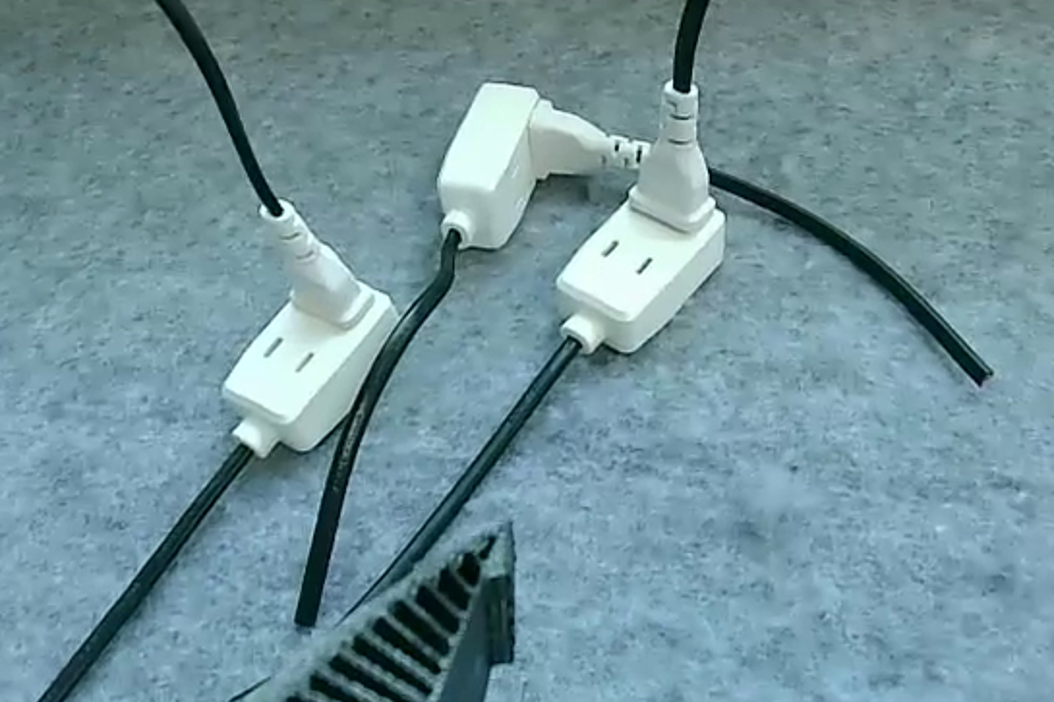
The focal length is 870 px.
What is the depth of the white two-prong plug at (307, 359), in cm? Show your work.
Physical size ~ 5.4 cm
Edge pixels: (288, 446), (333, 250)
Size in the image = sqrt((333 - 288)**2 + (446 - 250)**2) = 201 px
Distance = focal length * physical size / size in the image = 870 * 5.4 / 201 = 23.4 cm
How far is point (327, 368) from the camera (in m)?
0.234
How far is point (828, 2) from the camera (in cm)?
32.3
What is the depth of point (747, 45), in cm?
31.6
